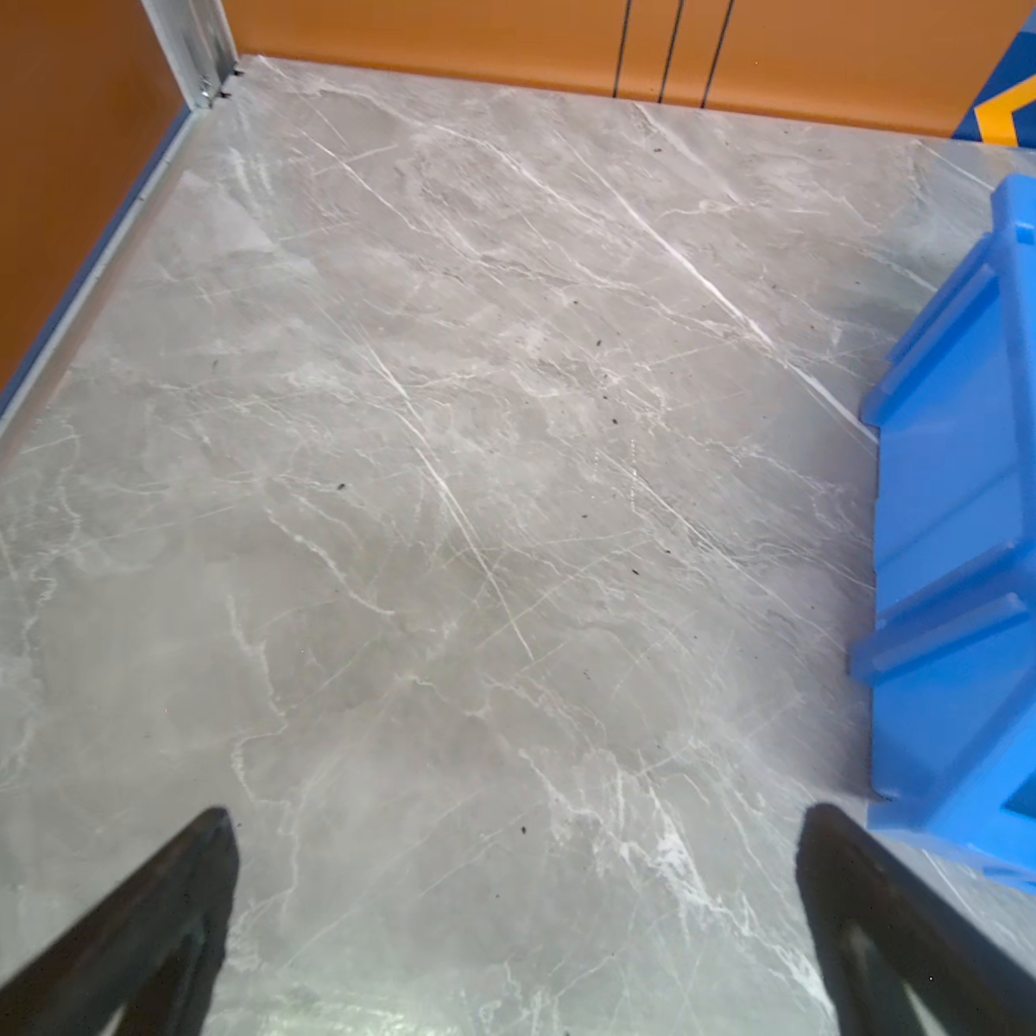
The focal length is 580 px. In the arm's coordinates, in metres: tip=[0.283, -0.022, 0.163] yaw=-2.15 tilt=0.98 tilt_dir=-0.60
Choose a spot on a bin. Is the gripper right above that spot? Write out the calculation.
Bin: at (971, 502)
Where the gripper would land: (503, 853)
Error right in the picture: about 0.171 m
Error up in the picture: about 0.104 m
Picture right, in the arm's axes = (cos(yaw), sin(yaw)) = (cos(-2.15), sin(-2.15)) = (-0.547, -0.837)
Picture up, in the arm's axes = (-sin(yaw), cos(yaw)) = (0.837, -0.547)
Move = error right * picture right + error up * picture up = 0.171 * (-0.547, -0.837) + 0.104 * (0.837, -0.547) = (-0.006, -0.200) m
Goal = tip + move = (0.283, -0.022) + (-0.006, -0.200) = (0.277, -0.222) m
Length of the move = sqrt((-0.006)^2 + (-0.200)^2) = 0.200 m
Lined up (within 0.02 m)? 0.200 >= 0.02, so no
